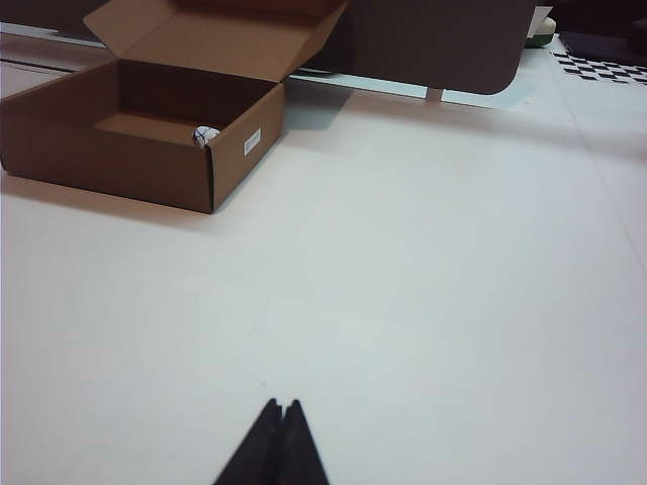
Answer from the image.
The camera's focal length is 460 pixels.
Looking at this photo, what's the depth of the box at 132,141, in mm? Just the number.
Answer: 363
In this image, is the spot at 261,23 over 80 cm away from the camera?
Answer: Nope.
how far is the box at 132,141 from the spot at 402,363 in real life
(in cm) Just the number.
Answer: 26.5
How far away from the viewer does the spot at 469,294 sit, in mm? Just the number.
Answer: 331
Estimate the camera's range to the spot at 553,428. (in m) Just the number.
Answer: 0.247
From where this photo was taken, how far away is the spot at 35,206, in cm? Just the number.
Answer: 37.8
